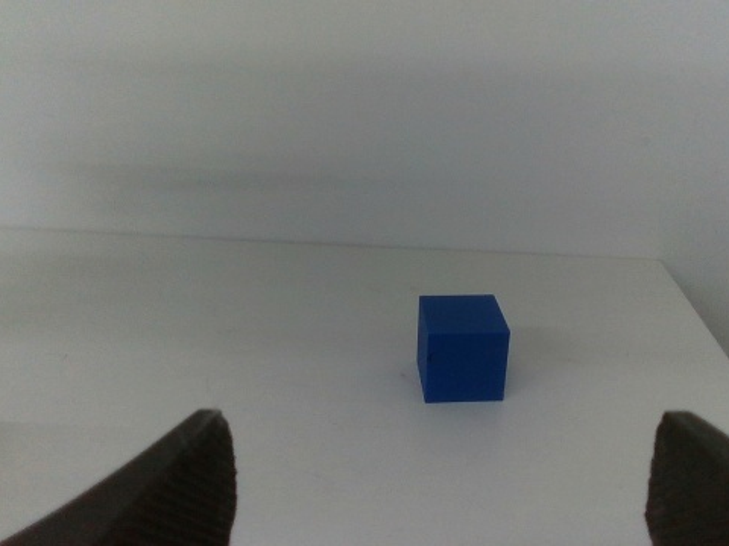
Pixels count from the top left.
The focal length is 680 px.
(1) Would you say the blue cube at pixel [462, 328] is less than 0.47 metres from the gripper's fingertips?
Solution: yes
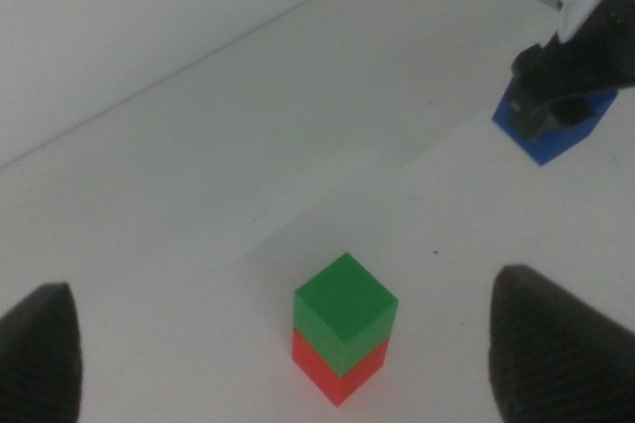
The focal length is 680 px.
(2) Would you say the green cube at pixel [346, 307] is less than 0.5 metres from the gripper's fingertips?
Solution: yes
